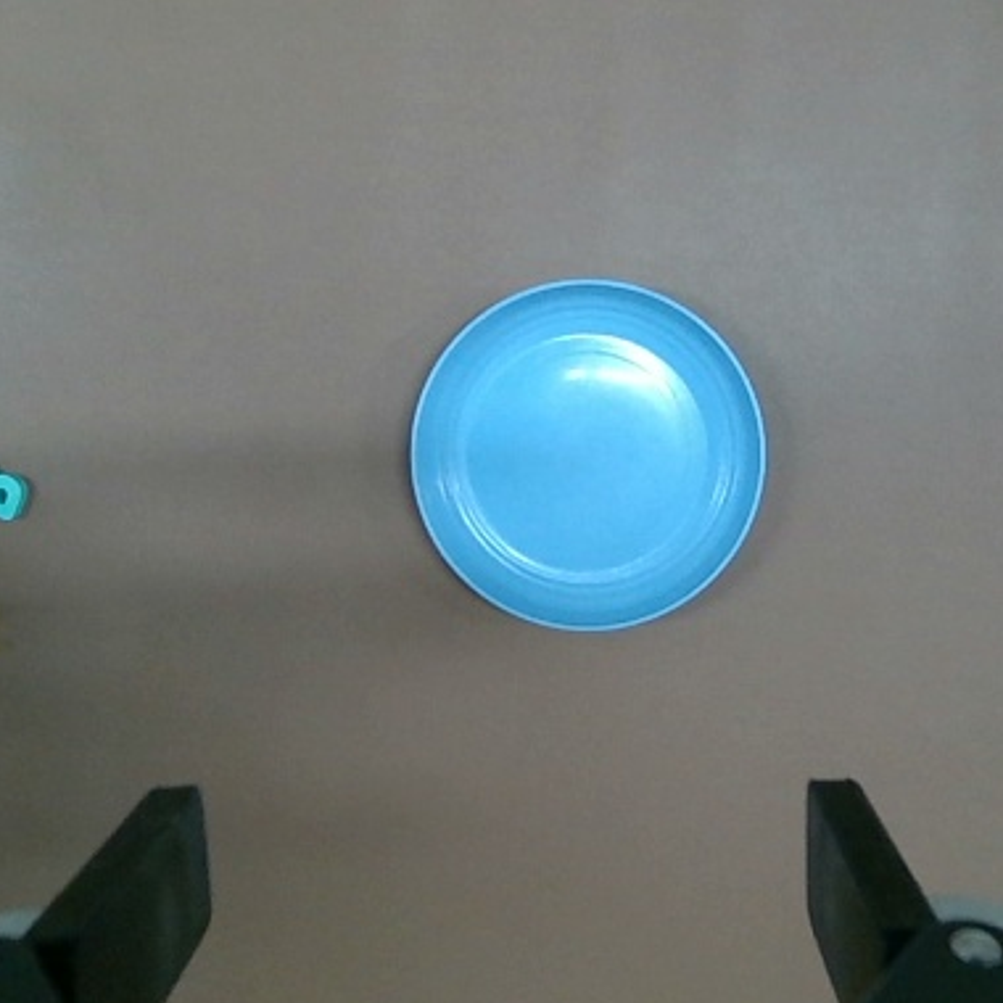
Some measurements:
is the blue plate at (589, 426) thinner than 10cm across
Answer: No
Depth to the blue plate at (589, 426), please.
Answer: 58.6cm
